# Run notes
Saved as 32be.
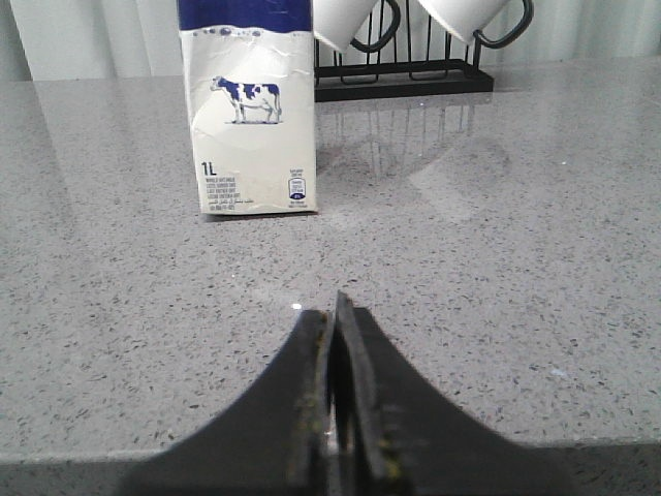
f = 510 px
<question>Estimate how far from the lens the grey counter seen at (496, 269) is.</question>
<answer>263 millimeters</answer>
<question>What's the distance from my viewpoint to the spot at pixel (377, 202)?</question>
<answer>340 millimeters</answer>
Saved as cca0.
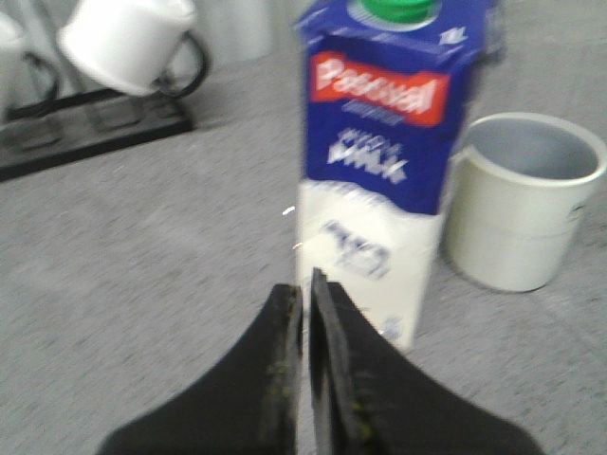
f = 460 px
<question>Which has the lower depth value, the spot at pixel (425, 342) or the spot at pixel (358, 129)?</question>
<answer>The spot at pixel (358, 129)</answer>
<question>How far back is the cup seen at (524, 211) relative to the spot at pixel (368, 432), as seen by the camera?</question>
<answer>209 millimeters</answer>
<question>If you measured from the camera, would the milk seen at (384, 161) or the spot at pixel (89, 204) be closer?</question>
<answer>The milk seen at (384, 161)</answer>
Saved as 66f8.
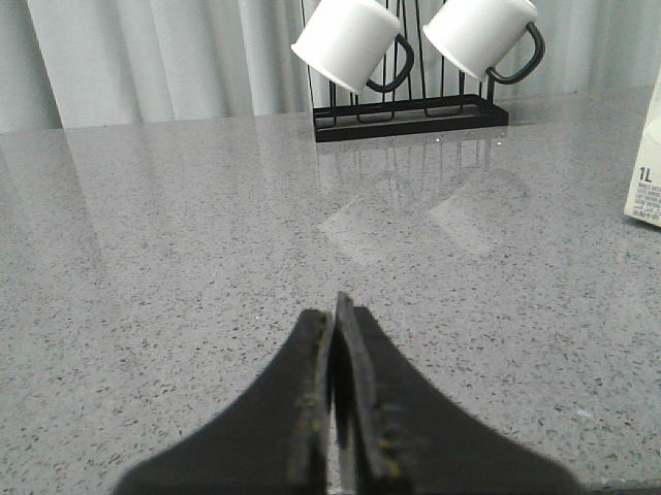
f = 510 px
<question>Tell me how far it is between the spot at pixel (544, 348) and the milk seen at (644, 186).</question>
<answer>158 millimeters</answer>
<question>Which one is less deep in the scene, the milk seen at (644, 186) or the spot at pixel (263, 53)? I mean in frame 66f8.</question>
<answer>The milk seen at (644, 186)</answer>
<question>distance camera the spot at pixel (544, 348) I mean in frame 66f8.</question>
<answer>233 millimeters</answer>
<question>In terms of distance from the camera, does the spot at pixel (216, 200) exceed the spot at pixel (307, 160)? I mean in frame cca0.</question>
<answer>Yes</answer>
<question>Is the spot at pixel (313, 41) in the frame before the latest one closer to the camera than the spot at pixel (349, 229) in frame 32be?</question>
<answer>Yes</answer>
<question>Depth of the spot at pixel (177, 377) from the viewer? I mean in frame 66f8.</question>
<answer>233 millimeters</answer>
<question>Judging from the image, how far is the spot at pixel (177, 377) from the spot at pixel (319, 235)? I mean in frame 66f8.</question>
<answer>157 millimeters</answer>
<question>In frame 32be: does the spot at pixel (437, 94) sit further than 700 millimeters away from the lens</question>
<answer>No</answer>
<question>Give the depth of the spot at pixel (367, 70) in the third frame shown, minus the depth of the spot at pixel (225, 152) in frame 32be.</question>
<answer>241 millimeters</answer>
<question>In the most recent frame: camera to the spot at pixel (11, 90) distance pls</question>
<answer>748 millimeters</answer>
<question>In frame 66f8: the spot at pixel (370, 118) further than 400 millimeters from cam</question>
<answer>Yes</answer>
